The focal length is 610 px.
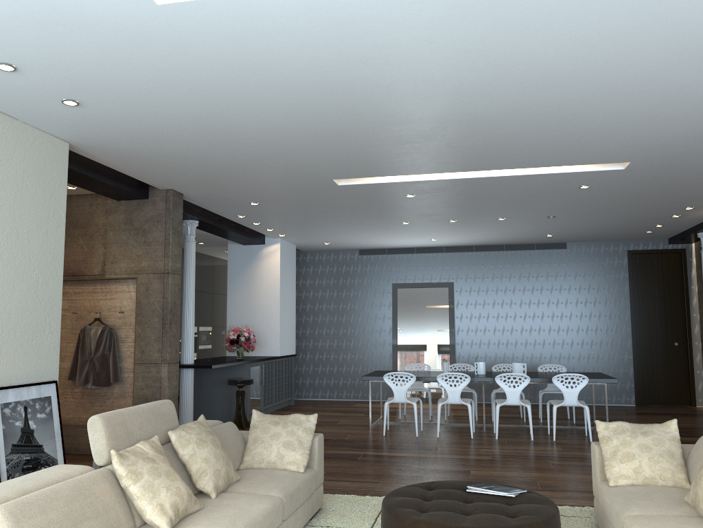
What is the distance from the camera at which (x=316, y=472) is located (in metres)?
4.51

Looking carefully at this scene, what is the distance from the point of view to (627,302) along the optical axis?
1113 cm

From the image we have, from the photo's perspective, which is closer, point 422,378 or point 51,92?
point 51,92

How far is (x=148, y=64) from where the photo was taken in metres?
3.72

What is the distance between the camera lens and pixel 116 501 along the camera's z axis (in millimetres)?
3007

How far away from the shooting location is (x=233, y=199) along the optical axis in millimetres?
7522

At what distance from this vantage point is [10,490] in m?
2.65

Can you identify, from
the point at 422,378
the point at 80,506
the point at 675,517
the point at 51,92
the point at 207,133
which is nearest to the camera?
the point at 80,506

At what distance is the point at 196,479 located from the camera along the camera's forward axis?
142 inches

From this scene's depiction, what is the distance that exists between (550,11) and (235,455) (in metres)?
3.48

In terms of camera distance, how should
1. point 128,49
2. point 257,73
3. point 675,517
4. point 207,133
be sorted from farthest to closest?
point 207,133 > point 257,73 > point 128,49 > point 675,517

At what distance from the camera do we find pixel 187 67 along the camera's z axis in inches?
148

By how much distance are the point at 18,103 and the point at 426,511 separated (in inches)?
153

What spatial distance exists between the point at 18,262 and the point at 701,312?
10.7m

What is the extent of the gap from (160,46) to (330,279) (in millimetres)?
9030

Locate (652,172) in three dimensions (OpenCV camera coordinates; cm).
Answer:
(315, -95, 637)

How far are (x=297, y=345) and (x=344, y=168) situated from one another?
6.84m

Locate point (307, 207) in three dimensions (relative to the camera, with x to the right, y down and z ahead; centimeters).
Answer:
(-59, -74, 810)

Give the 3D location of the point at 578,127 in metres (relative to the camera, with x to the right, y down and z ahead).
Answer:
(1.83, -1.10, 4.92)

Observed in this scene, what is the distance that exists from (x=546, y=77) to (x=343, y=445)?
196 inches

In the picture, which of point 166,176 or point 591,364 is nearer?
point 166,176

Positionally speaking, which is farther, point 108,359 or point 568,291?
point 568,291

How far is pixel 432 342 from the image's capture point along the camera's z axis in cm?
1168
